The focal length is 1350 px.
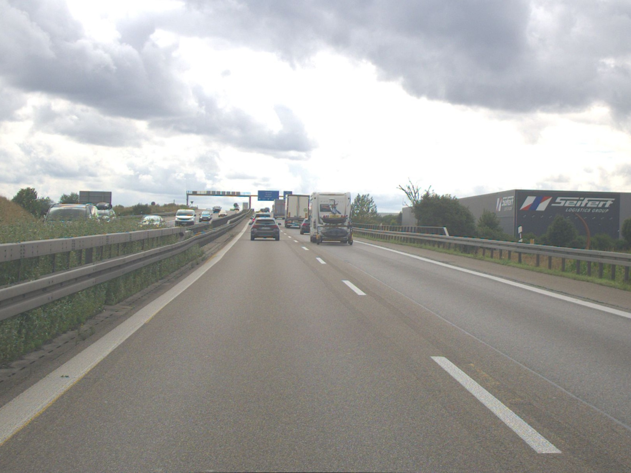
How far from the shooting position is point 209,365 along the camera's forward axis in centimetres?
1387

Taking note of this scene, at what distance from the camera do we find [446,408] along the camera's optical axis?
35.3 feet

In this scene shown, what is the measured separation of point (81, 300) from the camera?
713 inches

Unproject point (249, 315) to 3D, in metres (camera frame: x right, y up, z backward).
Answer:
(-1.02, -1.22, -20.93)

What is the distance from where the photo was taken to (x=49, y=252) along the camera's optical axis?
16524 mm

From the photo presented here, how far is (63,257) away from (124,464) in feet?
34.9

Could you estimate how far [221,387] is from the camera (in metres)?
12.1

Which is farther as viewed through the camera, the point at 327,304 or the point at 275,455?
the point at 327,304

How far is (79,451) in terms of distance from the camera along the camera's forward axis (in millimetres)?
8704

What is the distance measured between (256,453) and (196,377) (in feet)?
13.8

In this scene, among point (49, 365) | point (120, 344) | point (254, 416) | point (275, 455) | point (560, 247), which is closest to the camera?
point (275, 455)

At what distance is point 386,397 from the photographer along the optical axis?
1154cm

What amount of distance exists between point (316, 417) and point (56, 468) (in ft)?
8.87

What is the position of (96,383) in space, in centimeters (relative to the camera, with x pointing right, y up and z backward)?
(-200, -133, -1231)

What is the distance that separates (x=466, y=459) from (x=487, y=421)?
5.44ft

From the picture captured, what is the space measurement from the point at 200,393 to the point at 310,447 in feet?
8.94

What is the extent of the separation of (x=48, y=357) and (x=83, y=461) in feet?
21.3

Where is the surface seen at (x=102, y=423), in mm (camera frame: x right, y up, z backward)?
(-1559, -1363, -9870)

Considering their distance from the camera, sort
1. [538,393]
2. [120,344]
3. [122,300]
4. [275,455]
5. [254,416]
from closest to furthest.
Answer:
[275,455] → [254,416] → [538,393] → [120,344] → [122,300]

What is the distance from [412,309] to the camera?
2271cm

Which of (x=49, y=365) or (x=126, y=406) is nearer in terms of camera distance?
(x=126, y=406)

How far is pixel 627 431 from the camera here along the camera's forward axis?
9941 mm

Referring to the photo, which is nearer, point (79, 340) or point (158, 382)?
point (158, 382)
